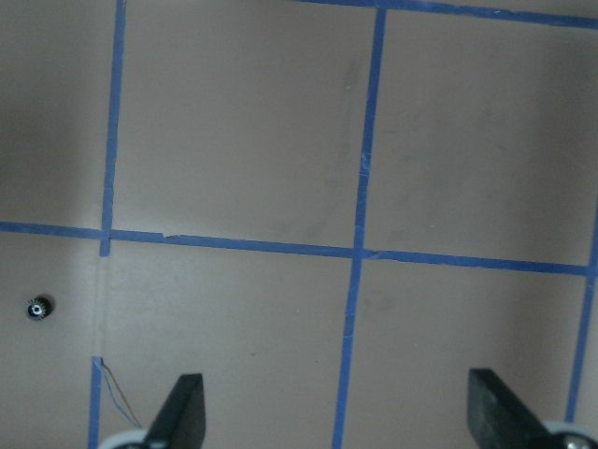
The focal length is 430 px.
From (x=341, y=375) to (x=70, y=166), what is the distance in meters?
0.337

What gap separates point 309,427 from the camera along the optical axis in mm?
445

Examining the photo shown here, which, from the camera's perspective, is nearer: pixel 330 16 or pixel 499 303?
pixel 330 16

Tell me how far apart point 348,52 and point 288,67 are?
5.9 cm

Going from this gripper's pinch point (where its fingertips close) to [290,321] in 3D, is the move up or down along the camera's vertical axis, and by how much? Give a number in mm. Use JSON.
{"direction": "down", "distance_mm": 39}

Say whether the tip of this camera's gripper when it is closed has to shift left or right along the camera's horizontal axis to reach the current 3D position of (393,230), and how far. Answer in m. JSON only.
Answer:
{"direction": "right", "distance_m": 0.080}

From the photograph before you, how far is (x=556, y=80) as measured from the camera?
0.421 metres

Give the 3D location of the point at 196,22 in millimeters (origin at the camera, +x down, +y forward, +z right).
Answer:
(-190, 410, -98)

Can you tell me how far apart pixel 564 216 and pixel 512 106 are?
122 mm

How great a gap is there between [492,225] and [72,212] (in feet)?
1.356

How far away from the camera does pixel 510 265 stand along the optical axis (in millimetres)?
435

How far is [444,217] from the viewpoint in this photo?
0.430 m

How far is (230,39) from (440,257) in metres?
0.294

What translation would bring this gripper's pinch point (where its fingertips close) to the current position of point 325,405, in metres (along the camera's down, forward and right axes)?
(0.127, 0.283, 0.013)

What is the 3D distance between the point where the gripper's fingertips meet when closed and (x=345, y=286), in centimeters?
27.5

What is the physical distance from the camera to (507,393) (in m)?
0.126

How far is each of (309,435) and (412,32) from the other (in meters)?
0.412

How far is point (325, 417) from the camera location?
444mm

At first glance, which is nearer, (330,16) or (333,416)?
(330,16)

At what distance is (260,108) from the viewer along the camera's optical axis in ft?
1.370

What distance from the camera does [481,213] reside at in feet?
1.411

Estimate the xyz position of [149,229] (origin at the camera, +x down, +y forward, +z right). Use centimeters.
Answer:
(0.5, 42.5, -14.8)

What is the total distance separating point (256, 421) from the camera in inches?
17.44

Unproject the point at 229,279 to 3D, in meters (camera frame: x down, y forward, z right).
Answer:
(0.054, 0.430, -0.071)
